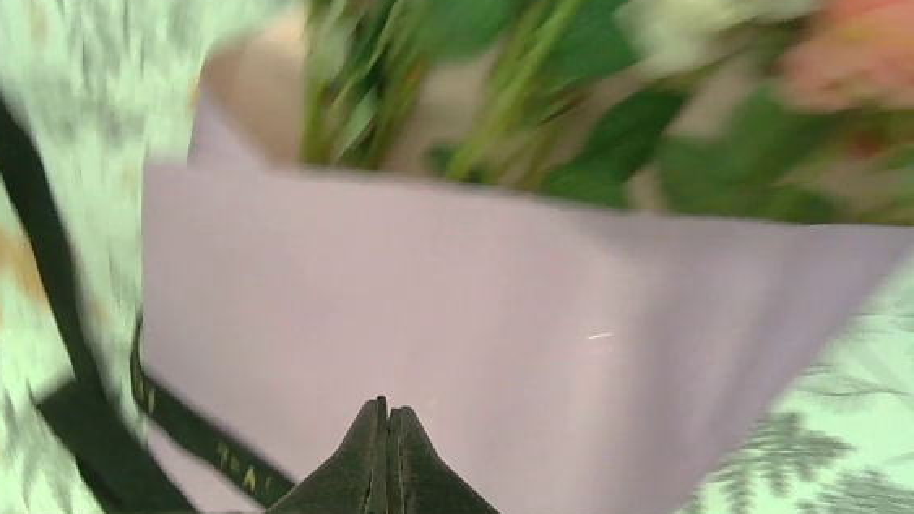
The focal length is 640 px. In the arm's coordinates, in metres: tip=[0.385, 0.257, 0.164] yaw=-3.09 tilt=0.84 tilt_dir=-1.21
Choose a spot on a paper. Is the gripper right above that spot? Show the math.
Paper: at (525, 357)
Where the gripper would land: (476, 367)
Gap right in the image ≈ 0.018 m
Gap up in the image ≈ 0.005 m
Image right, in the arm's axes = (cos(yaw), sin(yaw)) = (cos(-3.09), sin(-3.09)) = (-0.999, -0.052)
Image up, in the arm's axes = (-sin(yaw), cos(yaw)) = (0.052, -0.999)
Move = gap right * image right + gap up * image up = 0.018 * (-0.999, -0.052) + 0.005 * (0.052, -0.999) = (-0.018, -0.006) m
Target = tip + move = (0.385, 0.257) + (-0.018, -0.006) = (0.367, 0.251) m
Distance to move = sqrt((-0.018)^2 + (-0.006)^2) = 0.019 m
Lined up (within 0.02 m)? 0.019 < 0.02, so yes
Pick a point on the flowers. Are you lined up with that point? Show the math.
Flowers: at (557, 64)
Where the gripper would land: (476, 367)
Gap right in the image ≈ 0.028 m
Gap up in the image ≈ 0.109 m
Image right, in the arm's axes = (cos(yaw), sin(yaw)) = (cos(-3.09), sin(-3.09)) = (-0.999, -0.052)
Image up, in the arm's axes = (-sin(yaw), cos(yaw)) = (0.052, -0.999)
Move = gap right * image right + gap up * image up = 0.028 * (-0.999, -0.052) + 0.109 * (0.052, -0.999) = (-0.022, -0.110) m
Target = tip + move = (0.385, 0.257) + (-0.022, -0.110) = (0.363, 0.147) m
Distance to move = sqrt((-0.022)^2 + (-0.110)^2) = 0.112 m
Lined up (within 0.02 m)? 0.112 >= 0.02, so no
